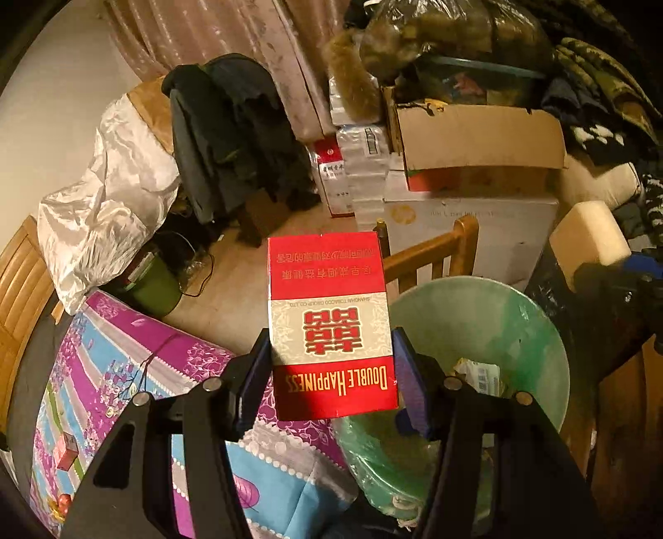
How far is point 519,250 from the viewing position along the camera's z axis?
0.60 metres

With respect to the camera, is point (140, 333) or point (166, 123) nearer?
point (140, 333)

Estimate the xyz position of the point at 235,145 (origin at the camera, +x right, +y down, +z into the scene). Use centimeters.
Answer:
(-40.9, -53.2, 89.9)

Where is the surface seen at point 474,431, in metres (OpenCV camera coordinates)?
(0.038, 0.043, 0.052)

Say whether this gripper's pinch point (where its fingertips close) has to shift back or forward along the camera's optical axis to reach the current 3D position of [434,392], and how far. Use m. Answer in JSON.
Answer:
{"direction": "back", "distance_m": 0.058}

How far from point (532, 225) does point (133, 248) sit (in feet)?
5.08

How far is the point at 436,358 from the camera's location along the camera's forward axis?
33.6 centimetres

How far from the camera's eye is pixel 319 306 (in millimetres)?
115

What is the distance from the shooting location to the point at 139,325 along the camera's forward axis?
0.42 meters

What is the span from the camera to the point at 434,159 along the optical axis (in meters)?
0.44

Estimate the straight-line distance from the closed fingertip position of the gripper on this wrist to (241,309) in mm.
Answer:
1064

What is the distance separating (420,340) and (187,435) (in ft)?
1.04

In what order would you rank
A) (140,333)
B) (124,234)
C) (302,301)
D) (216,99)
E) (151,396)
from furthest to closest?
(124,234) → (216,99) → (140,333) → (302,301) → (151,396)

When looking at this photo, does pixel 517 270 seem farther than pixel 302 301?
Yes

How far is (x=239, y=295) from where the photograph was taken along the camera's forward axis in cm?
116.8

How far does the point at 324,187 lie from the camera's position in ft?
4.08

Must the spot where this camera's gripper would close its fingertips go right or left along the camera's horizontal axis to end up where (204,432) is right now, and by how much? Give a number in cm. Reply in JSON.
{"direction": "left", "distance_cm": 3.5}

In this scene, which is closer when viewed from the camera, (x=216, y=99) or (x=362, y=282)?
(x=362, y=282)

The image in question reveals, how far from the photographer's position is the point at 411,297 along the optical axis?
0.943 feet

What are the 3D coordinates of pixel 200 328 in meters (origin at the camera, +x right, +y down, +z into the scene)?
(-0.636, 0.261, 1.071)

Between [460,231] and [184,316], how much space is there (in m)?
1.29

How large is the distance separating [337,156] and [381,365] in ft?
3.85

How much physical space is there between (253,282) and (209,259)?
0.44m

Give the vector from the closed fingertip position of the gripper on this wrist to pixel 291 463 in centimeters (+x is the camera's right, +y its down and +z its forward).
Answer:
(-4.4, 16.3, 7.8)

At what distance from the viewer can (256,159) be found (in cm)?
100.1

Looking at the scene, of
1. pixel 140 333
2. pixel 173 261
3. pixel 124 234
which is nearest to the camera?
pixel 140 333

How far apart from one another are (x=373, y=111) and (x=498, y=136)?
44.6 centimetres
